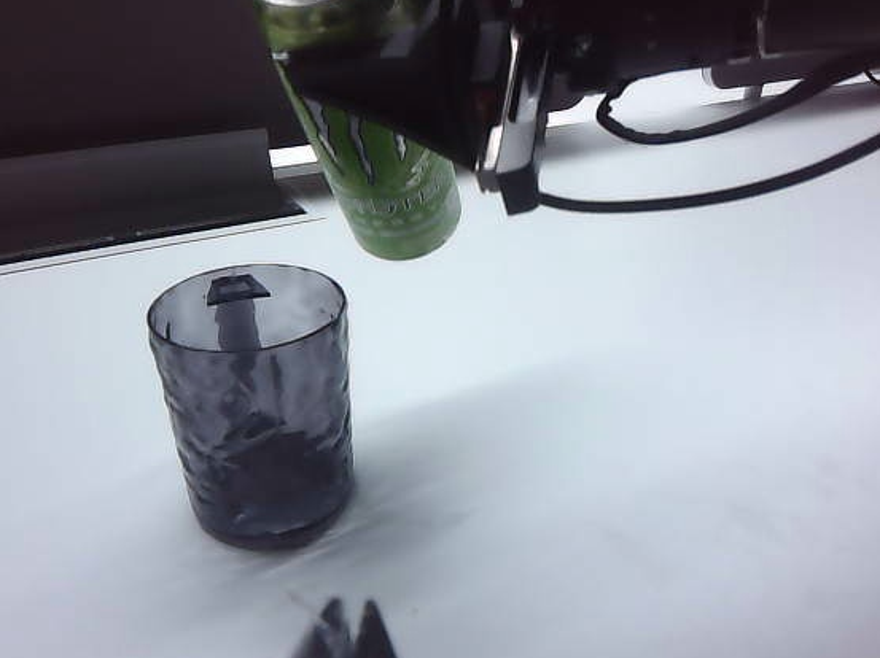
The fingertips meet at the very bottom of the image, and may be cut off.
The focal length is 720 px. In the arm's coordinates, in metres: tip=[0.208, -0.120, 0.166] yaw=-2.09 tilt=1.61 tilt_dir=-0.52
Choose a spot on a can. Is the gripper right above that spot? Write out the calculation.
Can: at (393, 186)
Where the gripper would land: below the image
Error right in the image ≈ -0.004 m
Error up in the image ≈ 0.225 m
Image right, in the arm's axes = (cos(yaw), sin(yaw)) = (cos(-2.09), sin(-2.09)) = (-0.496, -0.868)
Image up, in the arm's axes = (-sin(yaw), cos(yaw)) = (0.868, -0.496)
Move = error right · image right + error up · image up = -0.004 · (-0.496, -0.868) + 0.225 · (0.868, -0.496) = (0.197, -0.108) m
Goal = tip + move = (0.208, -0.120) + (0.197, -0.108) = (0.405, -0.228) m
Length of the move = √(0.197² + (-0.108)²) = 0.225 m
Lined up (within 0.02 m)? 0.225 ≥ 0.02, so no
